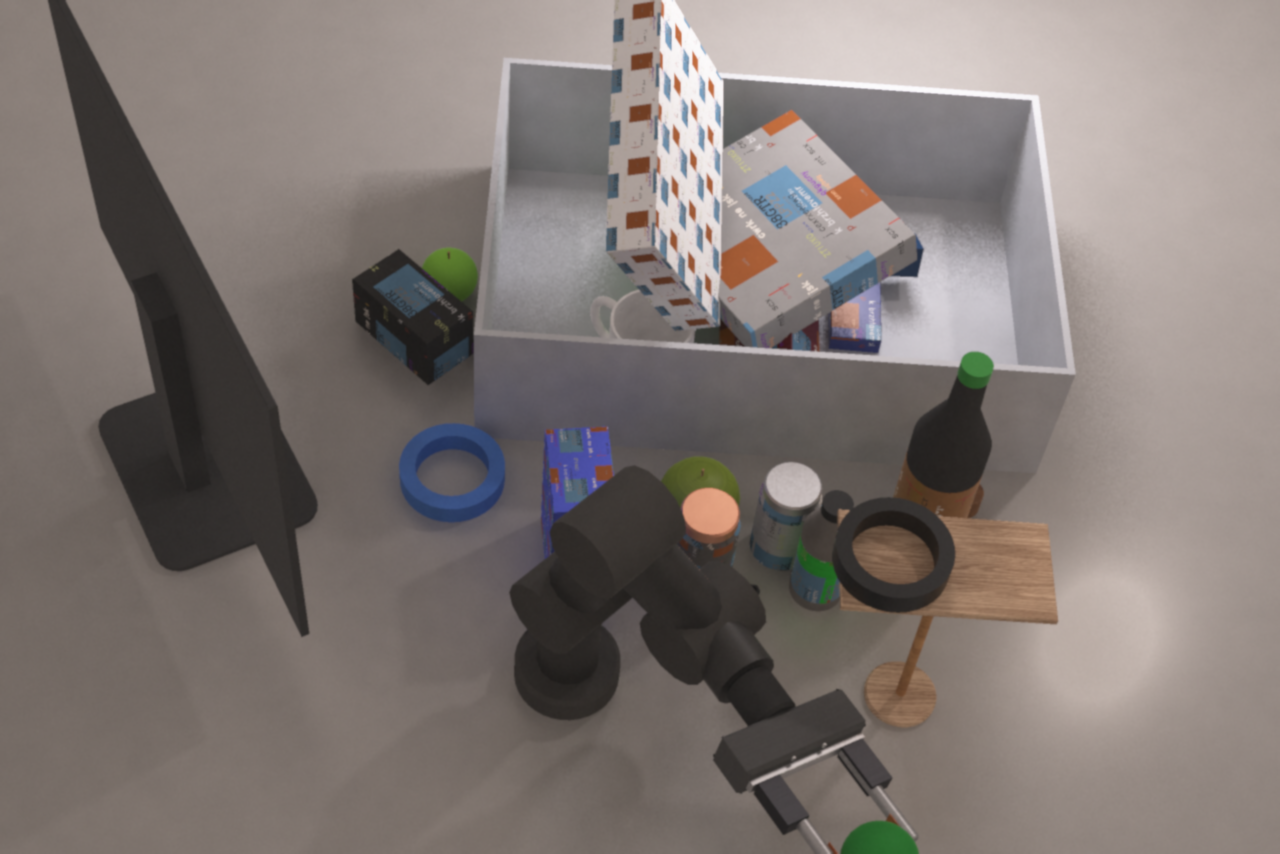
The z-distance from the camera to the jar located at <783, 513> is 6.1 feet.
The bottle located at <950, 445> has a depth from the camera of 5.9 feet.
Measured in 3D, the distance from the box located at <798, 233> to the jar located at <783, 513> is 1.1 feet.
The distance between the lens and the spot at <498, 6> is 8.0 feet.
